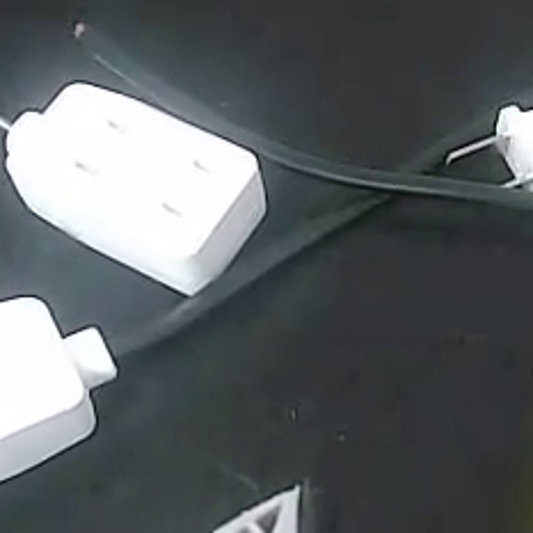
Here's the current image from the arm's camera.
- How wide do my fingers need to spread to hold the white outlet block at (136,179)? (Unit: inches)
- approximately 1.3 in
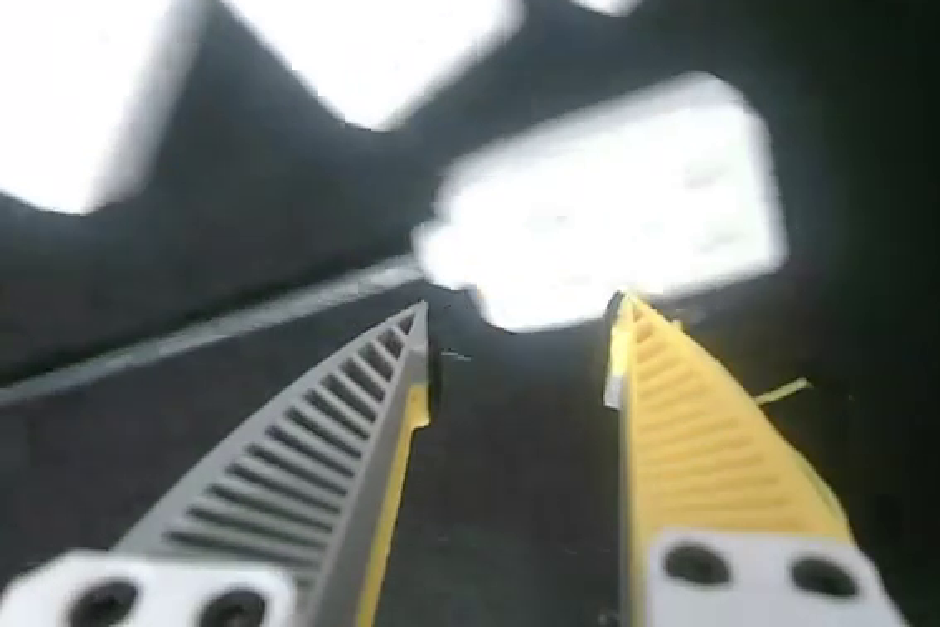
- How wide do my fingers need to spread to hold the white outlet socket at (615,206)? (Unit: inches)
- approximately 1.4 in
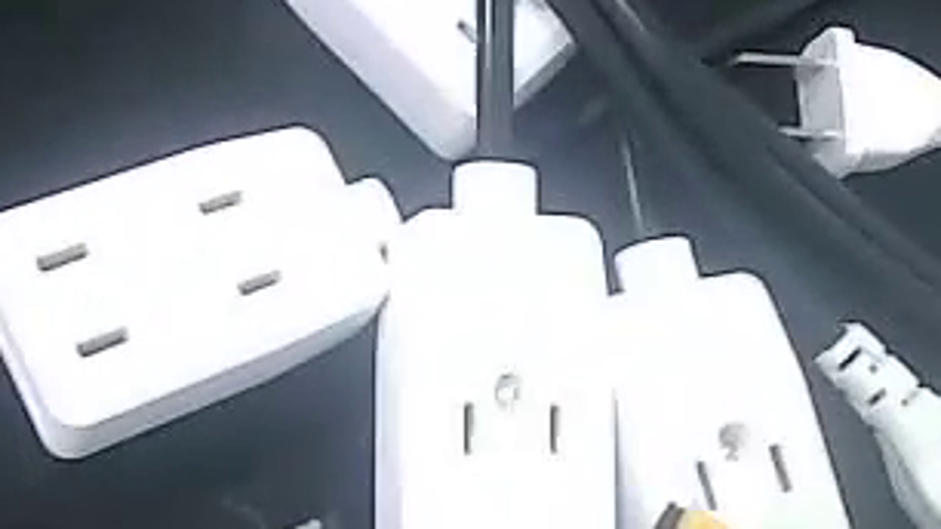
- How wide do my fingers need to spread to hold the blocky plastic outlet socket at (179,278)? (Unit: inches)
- approximately 1.2 in
